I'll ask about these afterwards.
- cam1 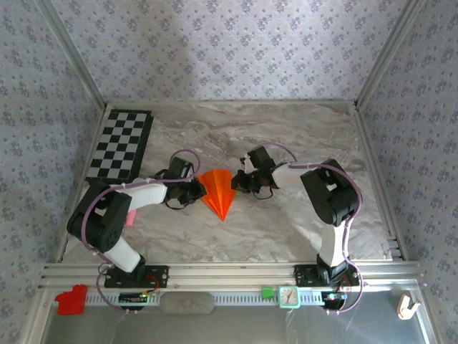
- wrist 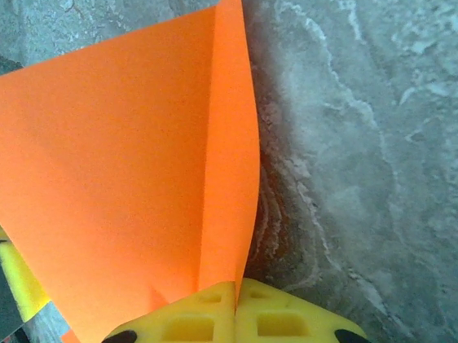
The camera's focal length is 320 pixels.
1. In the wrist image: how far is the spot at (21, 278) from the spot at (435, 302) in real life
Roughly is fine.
15 centimetres
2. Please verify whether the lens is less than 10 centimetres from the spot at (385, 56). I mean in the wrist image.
yes
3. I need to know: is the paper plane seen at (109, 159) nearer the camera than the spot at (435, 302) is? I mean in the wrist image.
no
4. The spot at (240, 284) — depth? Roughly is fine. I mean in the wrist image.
9 centimetres
